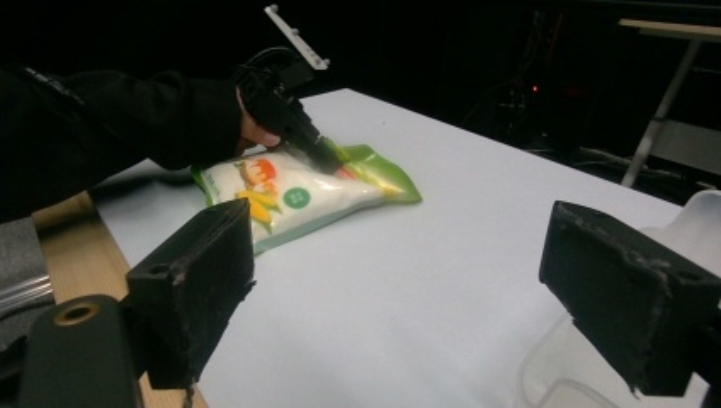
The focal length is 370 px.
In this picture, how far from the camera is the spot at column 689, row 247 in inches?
11.1 inches
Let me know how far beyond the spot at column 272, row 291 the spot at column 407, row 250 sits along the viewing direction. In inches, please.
1.9 inches
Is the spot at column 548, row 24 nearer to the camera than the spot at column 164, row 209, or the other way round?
The spot at column 164, row 209
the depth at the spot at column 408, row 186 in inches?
16.3 inches
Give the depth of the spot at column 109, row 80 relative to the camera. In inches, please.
13.4 inches
